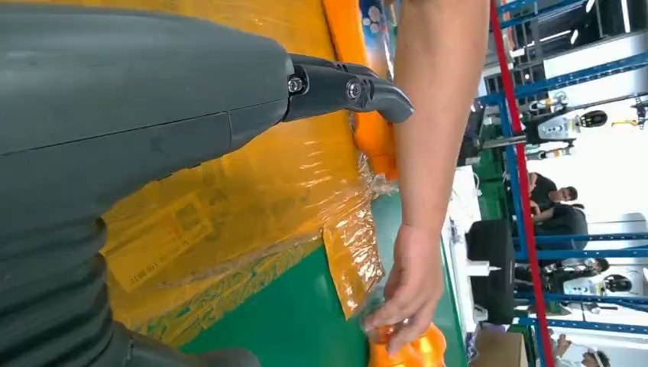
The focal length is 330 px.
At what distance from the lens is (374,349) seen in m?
0.422

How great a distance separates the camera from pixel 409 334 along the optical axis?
1.285 feet

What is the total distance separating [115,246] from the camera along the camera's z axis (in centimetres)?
20.4

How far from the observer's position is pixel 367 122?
45.6 centimetres

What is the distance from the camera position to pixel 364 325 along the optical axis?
1.403 feet

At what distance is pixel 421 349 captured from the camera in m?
0.465

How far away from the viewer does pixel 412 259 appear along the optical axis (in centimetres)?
37.0
